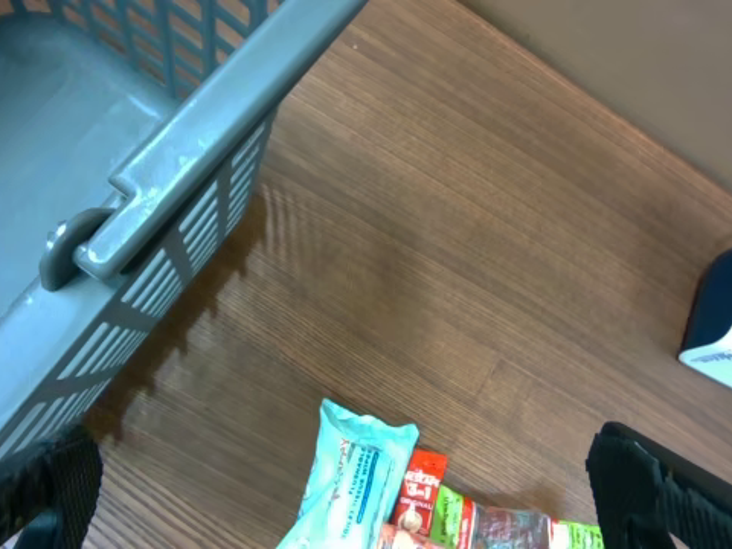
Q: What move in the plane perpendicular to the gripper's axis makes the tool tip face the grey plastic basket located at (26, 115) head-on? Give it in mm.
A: Go 238 millimeters left and 19 millimeters up.
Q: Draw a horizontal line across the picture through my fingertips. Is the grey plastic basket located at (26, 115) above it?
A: Yes.
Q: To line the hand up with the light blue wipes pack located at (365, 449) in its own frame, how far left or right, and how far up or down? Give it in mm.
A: Move 14 millimeters right and 207 millimeters down.
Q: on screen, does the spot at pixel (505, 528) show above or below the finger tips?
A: In the photo, the spot at pixel (505, 528) is below the finger tips.
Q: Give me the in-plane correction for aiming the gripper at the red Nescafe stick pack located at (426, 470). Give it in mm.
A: Go 61 millimeters right and 231 millimeters down.
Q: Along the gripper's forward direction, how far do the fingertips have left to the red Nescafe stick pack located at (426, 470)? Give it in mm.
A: Looks like 206 millimeters.
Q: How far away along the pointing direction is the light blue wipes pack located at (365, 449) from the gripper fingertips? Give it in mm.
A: 204 millimeters from the fingertips.
